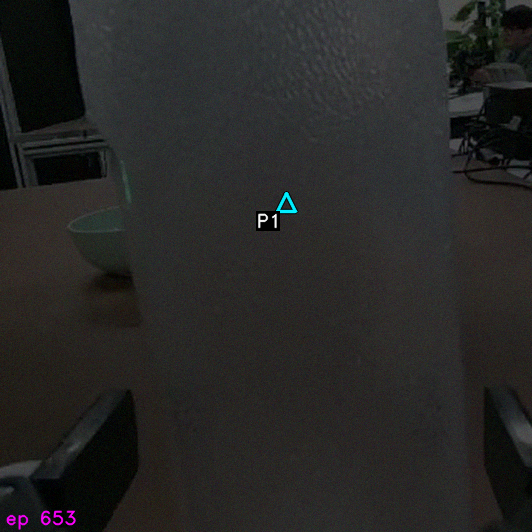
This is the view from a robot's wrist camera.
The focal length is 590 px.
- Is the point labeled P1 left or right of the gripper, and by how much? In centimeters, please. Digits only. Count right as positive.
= -0.4
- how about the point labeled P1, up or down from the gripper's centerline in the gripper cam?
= up
